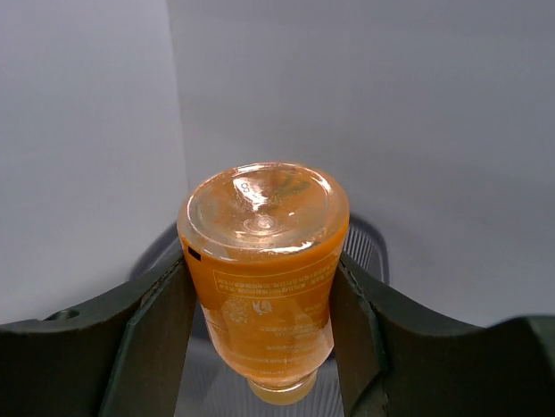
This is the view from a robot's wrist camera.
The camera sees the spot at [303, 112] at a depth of 52cm.
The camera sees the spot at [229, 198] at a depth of 12cm.
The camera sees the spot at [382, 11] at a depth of 40cm.
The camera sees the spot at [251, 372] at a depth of 13cm.
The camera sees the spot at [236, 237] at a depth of 11cm.
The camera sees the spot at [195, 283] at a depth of 12cm.
